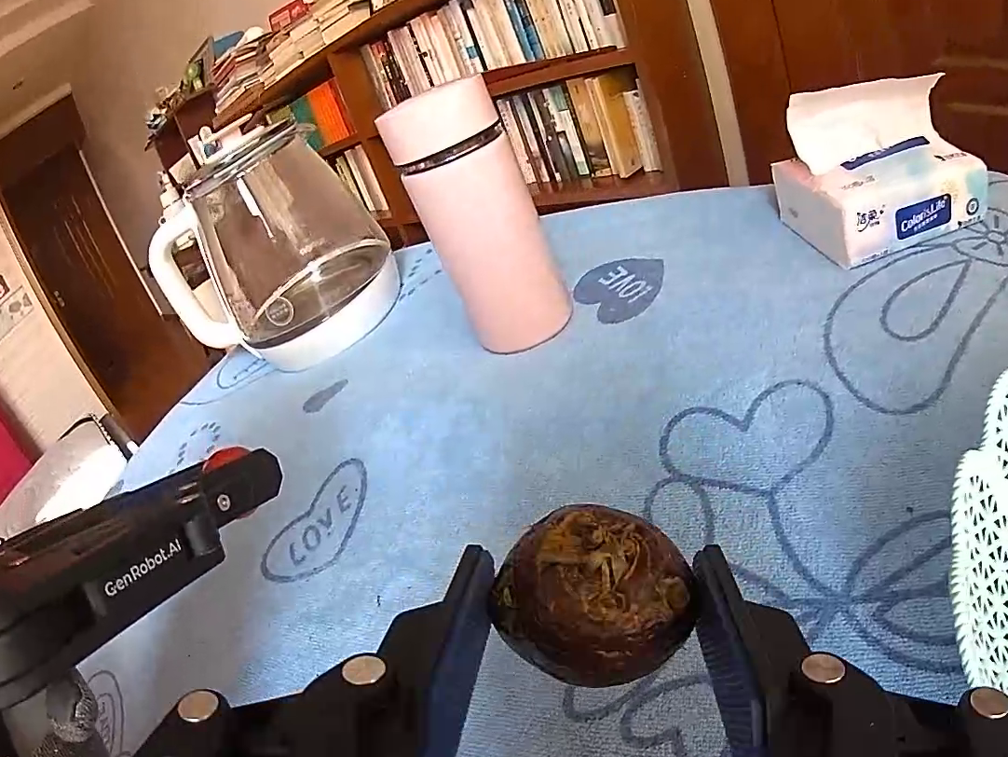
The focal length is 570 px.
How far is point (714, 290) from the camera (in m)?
0.336
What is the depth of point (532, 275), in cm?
33.0
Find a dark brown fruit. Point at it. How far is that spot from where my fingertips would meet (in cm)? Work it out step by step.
Where the fingertips would meet: at (593, 576), depth: about 12.9 cm
Dark brown fruit: at (595, 596), depth: about 10.5 cm
Forward = object depth - fingertip depth = 10.5 - 12.9 = -2.4 cm
Right of the fingertips: about 0.0 cm
Down from the fingertips: about -0.3 cm
Total distance = sqrt(forward^2 + right^2 + down^2) = sqrt((-2.4)^2 + 0.0^2 + (-0.3)^2) = 2.4 cm
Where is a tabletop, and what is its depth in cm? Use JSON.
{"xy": [688, 330], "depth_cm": 31.2}
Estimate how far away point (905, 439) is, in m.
0.213
